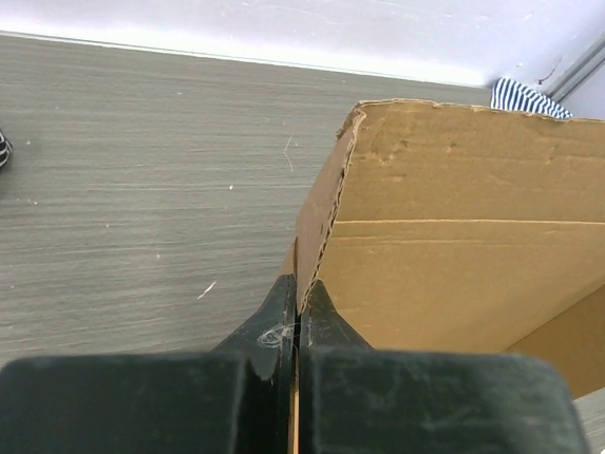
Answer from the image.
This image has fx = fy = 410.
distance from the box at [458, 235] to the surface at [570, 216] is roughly 0.060 m
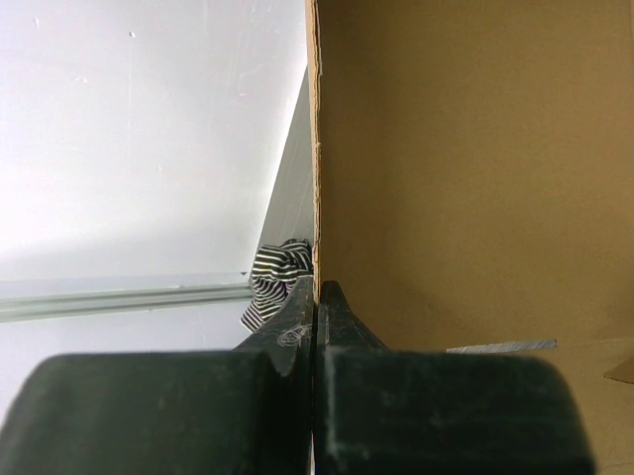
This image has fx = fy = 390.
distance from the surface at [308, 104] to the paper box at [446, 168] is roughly 0.424 m
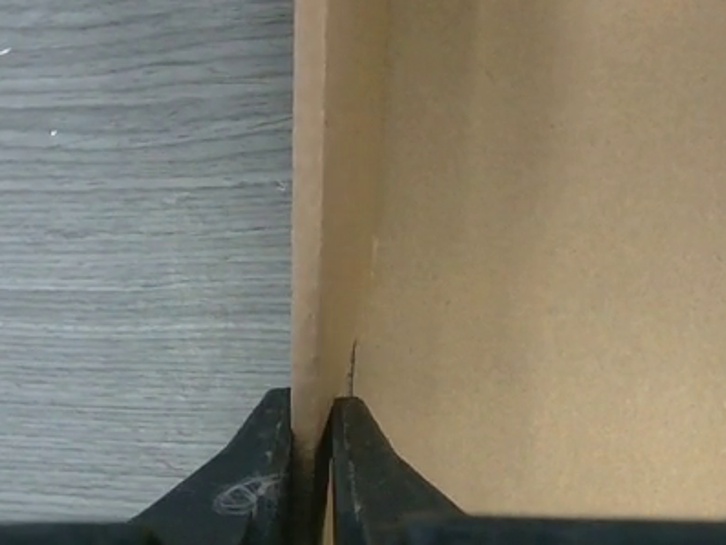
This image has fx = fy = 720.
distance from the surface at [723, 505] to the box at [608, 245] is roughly 0.071 m
